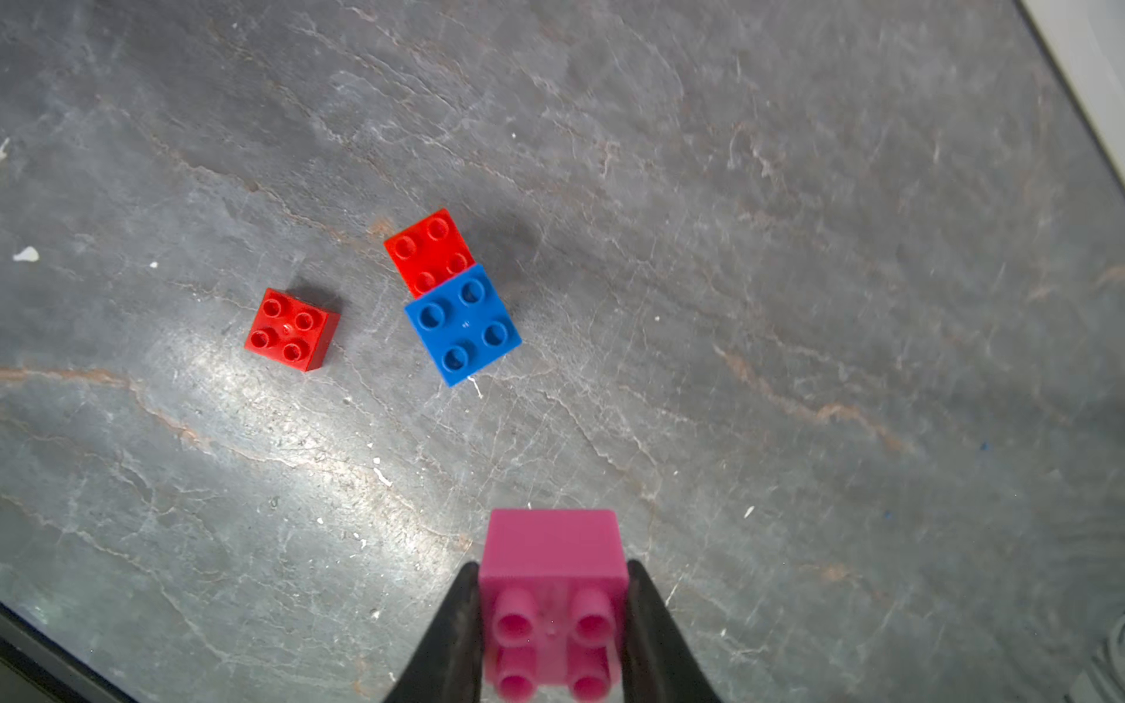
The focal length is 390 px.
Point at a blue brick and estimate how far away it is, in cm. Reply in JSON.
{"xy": [459, 318], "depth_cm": 14.2}
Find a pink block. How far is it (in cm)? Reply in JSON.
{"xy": [552, 579], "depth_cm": 8.1}
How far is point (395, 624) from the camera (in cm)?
24.0
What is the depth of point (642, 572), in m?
0.09
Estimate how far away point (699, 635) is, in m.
0.27
